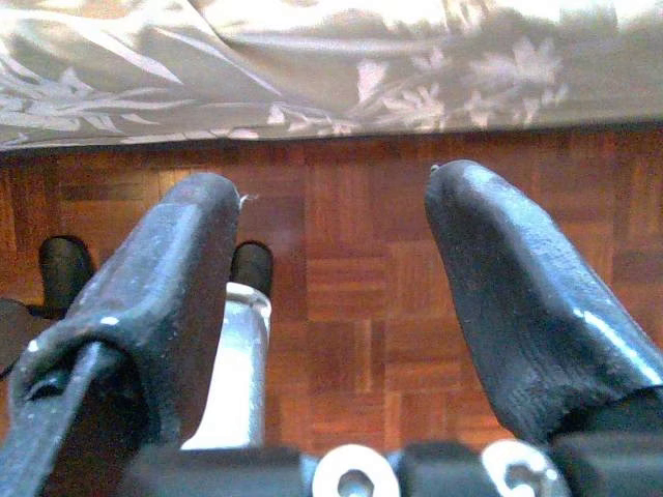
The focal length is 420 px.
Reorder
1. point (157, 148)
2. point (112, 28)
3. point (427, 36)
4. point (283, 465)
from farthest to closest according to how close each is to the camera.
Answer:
point (157, 148) → point (427, 36) → point (112, 28) → point (283, 465)

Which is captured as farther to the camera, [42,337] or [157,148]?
[157,148]

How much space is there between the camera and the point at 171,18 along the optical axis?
270 millimetres

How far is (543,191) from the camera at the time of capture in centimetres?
69.0

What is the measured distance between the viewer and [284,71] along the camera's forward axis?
1.109 feet

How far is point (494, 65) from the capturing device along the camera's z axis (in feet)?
1.19

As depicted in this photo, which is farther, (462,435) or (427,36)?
(462,435)

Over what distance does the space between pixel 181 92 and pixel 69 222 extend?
1.398 ft

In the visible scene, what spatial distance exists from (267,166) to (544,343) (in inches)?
24.82

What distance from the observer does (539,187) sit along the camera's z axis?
0.69 meters

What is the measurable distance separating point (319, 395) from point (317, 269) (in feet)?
0.72

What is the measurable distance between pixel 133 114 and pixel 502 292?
1.343 feet

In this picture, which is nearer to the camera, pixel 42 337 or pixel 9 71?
pixel 42 337

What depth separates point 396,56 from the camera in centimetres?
33.8

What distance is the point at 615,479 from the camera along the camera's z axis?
0.05m

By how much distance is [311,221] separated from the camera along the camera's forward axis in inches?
26.54

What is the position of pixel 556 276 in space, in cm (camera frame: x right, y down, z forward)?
(3.3, 0.5, 5.9)

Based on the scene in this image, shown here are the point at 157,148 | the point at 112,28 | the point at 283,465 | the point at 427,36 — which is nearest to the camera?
the point at 283,465

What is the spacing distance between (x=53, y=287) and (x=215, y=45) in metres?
0.53

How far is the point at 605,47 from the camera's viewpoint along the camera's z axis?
1.111 feet

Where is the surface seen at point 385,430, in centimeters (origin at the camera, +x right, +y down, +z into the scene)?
(10.4, 32.6, 72.2)

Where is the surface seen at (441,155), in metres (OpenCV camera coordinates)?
(0.186, -0.145, 0.664)

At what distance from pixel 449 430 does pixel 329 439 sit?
0.698ft
